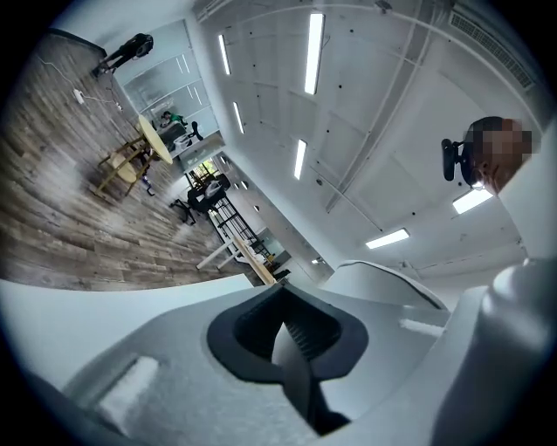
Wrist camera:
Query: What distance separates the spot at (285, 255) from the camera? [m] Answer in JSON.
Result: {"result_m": 5.7}
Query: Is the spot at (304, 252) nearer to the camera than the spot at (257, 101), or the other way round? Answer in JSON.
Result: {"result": "spot at (257, 101)"}
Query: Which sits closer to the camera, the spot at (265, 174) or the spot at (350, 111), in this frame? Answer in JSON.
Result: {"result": "spot at (350, 111)"}
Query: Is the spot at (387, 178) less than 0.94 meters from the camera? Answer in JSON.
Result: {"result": false}
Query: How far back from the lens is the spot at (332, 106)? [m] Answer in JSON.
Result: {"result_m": 1.9}
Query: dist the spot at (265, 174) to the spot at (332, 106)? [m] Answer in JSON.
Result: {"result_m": 3.2}
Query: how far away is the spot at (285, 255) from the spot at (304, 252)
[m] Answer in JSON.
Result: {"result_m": 0.9}
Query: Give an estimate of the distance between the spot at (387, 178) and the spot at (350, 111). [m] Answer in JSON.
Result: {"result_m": 1.3}
